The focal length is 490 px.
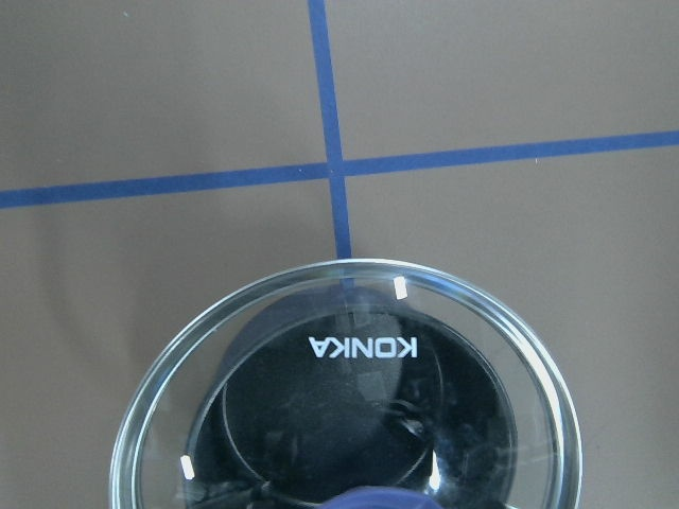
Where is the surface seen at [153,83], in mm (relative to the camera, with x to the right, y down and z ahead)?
(-122, -113, 321)

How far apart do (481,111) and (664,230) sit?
181 mm

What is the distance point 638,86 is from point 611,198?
86 millimetres

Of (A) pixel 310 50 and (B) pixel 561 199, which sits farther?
(B) pixel 561 199

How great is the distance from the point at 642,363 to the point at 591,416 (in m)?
0.06

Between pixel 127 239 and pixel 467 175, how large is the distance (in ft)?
0.80

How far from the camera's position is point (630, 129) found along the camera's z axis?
1.229ft

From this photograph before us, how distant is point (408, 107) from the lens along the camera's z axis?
34.8cm

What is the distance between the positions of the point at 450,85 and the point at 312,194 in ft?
0.41

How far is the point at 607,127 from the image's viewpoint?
1.219ft

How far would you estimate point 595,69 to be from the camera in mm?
364

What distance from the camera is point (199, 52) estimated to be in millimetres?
323

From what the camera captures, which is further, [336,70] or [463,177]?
[463,177]

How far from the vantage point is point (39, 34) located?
0.31 m

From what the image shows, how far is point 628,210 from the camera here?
15.09 inches

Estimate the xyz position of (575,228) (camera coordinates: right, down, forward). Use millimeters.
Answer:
(182, -22, 379)

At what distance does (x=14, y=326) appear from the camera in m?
0.33

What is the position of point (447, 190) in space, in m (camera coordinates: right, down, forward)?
(0.079, -0.048, 0.360)

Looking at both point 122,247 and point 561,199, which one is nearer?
point 122,247

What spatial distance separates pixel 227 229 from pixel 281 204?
4.1 centimetres

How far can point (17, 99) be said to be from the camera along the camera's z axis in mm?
310
